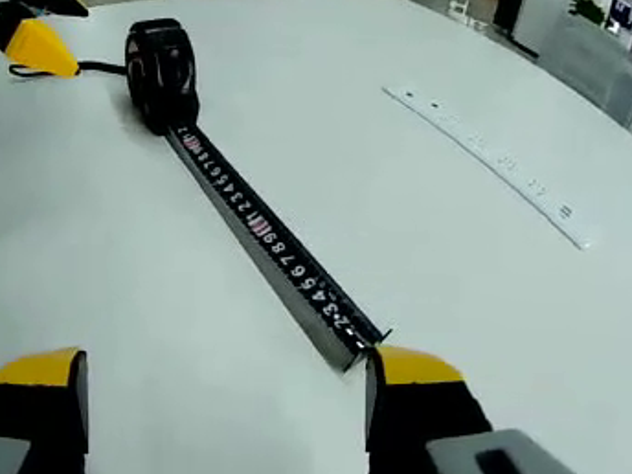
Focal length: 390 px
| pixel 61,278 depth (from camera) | 18.5 cm. |
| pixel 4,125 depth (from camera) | 25.5 cm. |
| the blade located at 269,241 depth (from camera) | 23.0 cm. |
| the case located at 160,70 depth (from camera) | 25.8 cm. |
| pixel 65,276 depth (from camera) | 18.7 cm. |
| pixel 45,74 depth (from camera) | 32.3 cm. |
